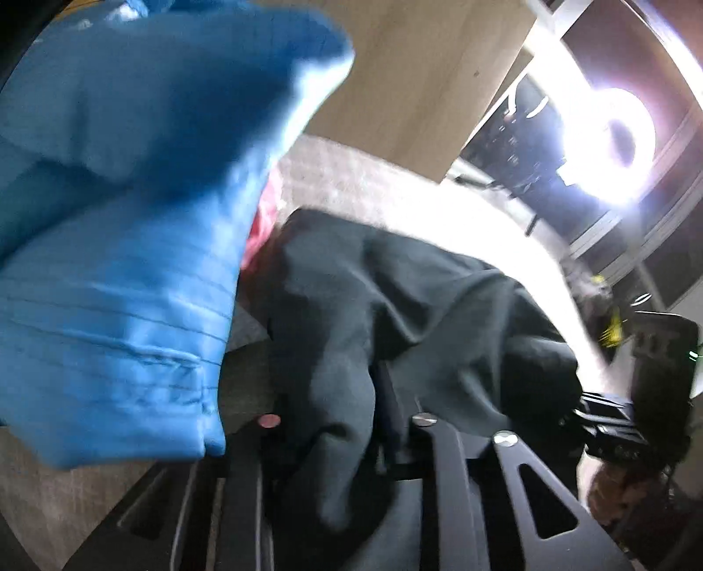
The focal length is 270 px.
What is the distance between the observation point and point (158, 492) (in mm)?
44

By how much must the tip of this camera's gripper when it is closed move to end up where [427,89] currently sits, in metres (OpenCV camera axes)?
(0.092, -0.277, 0.105)

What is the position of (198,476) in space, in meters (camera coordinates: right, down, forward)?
(-0.041, 0.049, 0.054)

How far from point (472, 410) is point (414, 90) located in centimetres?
31.7

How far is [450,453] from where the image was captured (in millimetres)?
61

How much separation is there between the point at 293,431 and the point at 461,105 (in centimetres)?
37.8

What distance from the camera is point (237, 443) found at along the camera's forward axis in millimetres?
67

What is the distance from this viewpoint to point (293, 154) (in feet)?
0.898

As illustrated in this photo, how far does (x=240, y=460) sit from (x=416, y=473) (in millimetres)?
51

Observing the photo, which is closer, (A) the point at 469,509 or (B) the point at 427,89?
(A) the point at 469,509

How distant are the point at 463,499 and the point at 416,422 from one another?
0.033m

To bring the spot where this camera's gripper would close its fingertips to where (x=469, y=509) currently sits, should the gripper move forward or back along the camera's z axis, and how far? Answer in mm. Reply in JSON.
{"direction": "back", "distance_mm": 90}

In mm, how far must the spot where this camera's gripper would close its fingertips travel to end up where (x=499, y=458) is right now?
86

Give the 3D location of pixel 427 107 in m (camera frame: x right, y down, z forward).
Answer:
(0.095, -0.229, 0.256)

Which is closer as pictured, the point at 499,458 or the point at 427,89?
the point at 499,458

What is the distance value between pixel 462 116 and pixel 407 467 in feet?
1.235

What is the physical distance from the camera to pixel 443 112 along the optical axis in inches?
10.43

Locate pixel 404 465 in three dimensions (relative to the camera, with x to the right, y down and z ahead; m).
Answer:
(0.016, 0.048, 0.065)

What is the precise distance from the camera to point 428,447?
67mm

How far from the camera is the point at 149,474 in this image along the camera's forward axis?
4.8 centimetres

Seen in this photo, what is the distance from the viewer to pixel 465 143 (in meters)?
0.312

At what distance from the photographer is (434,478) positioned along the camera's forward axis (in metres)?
0.053

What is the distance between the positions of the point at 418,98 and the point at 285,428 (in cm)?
33.7
